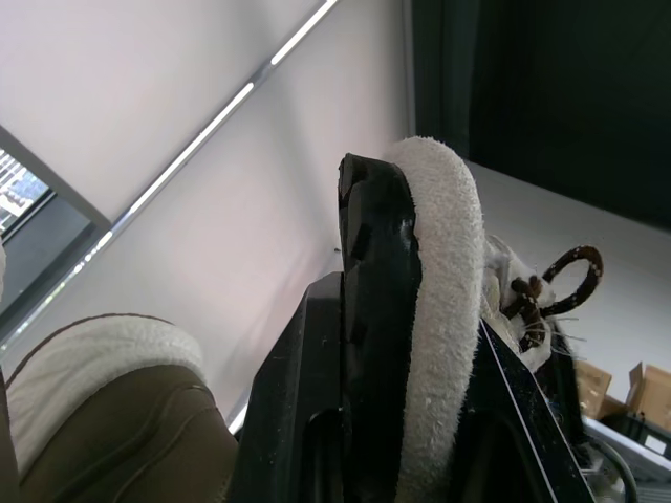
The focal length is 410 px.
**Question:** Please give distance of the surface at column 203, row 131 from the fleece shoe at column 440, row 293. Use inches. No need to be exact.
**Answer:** ~50 inches

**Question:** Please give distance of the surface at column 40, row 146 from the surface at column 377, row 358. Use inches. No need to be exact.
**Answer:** ~41 inches

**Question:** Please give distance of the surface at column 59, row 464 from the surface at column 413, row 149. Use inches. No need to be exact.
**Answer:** ~7 inches

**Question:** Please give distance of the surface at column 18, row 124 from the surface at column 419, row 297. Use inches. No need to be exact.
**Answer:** ~40 inches

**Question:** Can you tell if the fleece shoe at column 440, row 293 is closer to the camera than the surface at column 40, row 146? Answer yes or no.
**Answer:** yes

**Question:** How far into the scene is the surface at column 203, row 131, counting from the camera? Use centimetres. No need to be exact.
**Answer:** ~120 centimetres

